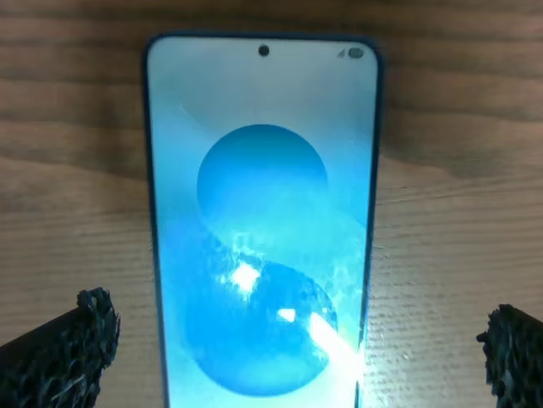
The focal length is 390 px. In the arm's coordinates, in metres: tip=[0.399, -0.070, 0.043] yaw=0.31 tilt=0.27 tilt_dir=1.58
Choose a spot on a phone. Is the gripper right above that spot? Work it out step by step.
Phone: at (264, 102)
Where the gripper would land: (288, 265)
Error right in the picture ≈ -0.007 m
Error up in the picture ≈ 0.056 m
Picture right, in the arm's axes = (cos(yaw), sin(yaw)) = (cos(0.31), sin(0.31)) = (0.952, 0.305)
Picture up, in the arm's axes = (-sin(yaw), cos(yaw)) = (-0.305, 0.952)
Move = error right × picture right + error up × picture up = -0.007 × (0.952, 0.305) + 0.056 × (-0.305, 0.952) = (-0.024, 0.051) m
New position = tip + move = (0.399, -0.070) + (-0.024, 0.051) = (0.375, -0.019) m
Distance to move = √((-0.024)² + 0.051²) = 0.056 m
Lined up (within 0.02 m)? 0.056 ≥ 0.02, so no
